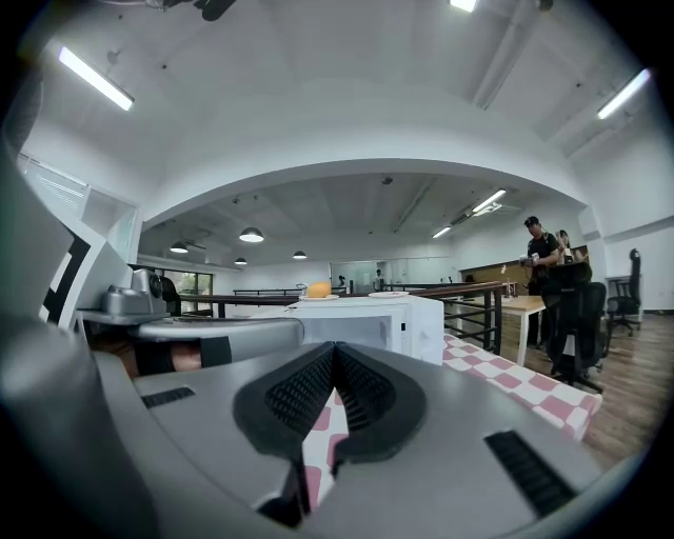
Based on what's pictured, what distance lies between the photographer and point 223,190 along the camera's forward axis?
1432mm

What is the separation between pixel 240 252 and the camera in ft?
17.785

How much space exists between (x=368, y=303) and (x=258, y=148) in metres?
1.959

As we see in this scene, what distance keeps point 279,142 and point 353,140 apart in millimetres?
779

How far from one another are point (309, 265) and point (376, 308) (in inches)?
196.44

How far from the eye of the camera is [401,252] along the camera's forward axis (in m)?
5.154

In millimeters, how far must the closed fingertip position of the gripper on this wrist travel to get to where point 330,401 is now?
392

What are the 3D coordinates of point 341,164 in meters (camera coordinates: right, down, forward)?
(0.029, -0.949, 1.293)

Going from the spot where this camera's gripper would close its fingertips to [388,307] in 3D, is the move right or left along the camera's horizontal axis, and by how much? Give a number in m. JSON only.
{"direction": "right", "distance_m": 0.145}

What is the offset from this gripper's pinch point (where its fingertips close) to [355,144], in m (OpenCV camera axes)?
(0.165, -1.216, 1.153)

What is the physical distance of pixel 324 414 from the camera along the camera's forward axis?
0.314 meters

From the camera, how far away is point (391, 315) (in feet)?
1.385

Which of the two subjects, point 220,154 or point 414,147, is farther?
point 220,154

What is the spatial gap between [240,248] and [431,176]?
6.425 m

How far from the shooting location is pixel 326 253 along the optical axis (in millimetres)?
5304

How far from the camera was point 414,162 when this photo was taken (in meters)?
1.226

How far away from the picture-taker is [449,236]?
5070 millimetres

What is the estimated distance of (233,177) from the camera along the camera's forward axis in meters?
1.369

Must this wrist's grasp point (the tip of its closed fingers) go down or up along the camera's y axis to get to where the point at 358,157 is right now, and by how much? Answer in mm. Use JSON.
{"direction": "up", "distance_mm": 1043}

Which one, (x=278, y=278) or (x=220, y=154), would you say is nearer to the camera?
(x=220, y=154)

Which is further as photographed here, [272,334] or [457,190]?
[457,190]

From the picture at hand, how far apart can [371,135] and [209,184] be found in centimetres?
185.3

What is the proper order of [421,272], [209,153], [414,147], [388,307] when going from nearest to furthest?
1. [388,307]
2. [414,147]
3. [209,153]
4. [421,272]

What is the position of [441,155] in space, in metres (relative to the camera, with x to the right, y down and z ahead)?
(0.980, -1.082, 1.159)

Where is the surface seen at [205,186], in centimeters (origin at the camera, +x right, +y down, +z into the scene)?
(-155.1, -96.4, 141.5)

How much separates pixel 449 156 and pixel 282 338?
189.5 centimetres

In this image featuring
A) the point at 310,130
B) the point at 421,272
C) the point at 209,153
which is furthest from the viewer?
the point at 421,272
